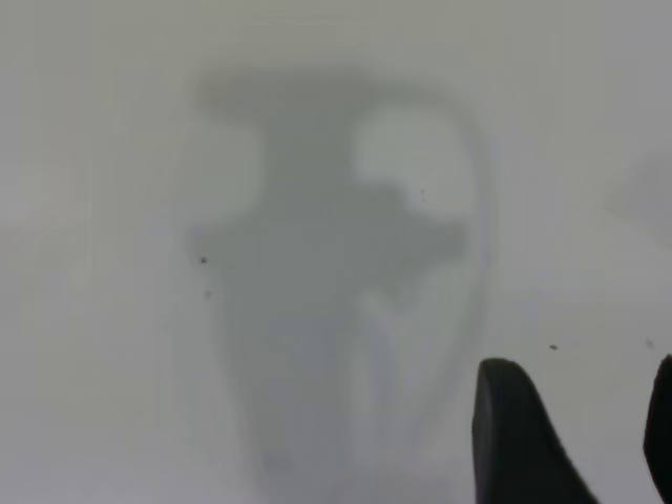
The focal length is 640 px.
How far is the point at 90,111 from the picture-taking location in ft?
1.157

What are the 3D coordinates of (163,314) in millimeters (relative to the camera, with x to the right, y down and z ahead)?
(-106, 32, 379)

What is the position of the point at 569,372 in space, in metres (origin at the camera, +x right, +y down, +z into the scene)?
(0.137, 0.068, 0.392)

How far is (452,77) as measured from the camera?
353mm

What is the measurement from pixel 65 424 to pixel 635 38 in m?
0.394

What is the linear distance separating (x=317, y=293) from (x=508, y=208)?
121mm

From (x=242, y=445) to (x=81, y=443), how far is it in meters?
0.097

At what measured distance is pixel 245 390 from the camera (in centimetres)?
38.9

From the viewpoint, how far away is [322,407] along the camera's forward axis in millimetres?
393

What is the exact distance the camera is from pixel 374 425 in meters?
0.396

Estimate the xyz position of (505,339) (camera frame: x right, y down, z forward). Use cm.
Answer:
(9.7, 4.8, 38.7)

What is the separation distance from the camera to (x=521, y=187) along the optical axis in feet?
1.206

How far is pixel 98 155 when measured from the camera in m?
0.358

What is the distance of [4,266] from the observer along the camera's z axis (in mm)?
370

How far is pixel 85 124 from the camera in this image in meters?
0.354

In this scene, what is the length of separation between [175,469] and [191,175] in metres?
0.181

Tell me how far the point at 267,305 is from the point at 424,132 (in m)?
0.135

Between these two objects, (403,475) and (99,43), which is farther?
(403,475)

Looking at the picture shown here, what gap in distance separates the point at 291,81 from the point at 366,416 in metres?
0.203
